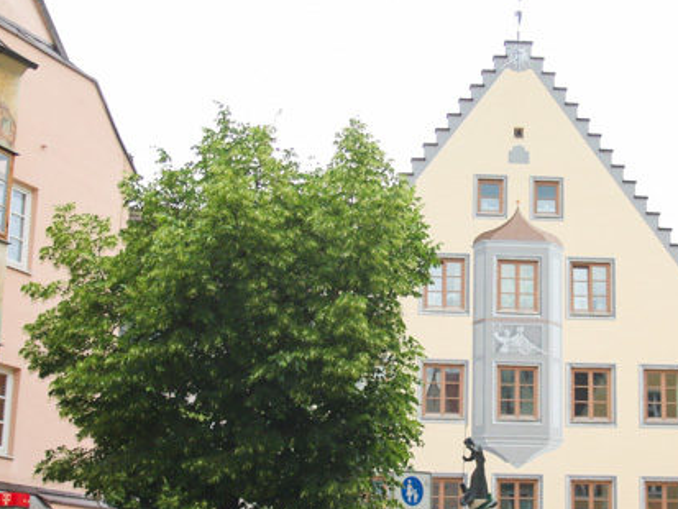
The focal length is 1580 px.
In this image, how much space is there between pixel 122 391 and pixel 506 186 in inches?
829

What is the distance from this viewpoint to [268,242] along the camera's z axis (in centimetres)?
2259

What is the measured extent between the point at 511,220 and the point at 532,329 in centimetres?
298

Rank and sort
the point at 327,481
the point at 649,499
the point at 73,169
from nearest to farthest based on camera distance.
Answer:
the point at 327,481, the point at 73,169, the point at 649,499

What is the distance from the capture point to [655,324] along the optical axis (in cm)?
4129

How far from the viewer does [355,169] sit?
2407 cm

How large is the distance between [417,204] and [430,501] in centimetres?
1517

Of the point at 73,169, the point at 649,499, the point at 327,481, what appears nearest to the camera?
the point at 327,481

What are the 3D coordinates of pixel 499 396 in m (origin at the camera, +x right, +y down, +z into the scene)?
(4.14, 3.65, 40.41)

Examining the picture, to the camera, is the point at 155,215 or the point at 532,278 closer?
the point at 155,215

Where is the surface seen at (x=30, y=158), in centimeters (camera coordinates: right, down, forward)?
(-569, -178, 2970)

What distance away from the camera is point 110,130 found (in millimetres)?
32508

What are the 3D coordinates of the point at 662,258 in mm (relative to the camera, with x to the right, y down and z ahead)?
(8689, 114, 41905)

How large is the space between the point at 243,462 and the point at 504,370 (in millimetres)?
19678

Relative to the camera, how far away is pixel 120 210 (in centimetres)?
3248

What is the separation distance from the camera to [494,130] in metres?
42.4

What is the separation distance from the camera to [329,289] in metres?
22.8

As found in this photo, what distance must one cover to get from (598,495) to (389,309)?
59.8 ft

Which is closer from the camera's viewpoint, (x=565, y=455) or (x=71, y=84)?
(x=71, y=84)

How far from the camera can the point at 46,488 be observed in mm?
29382

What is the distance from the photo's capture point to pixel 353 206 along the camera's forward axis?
23543 mm

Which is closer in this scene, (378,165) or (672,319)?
(378,165)

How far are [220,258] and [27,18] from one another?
10.0 meters
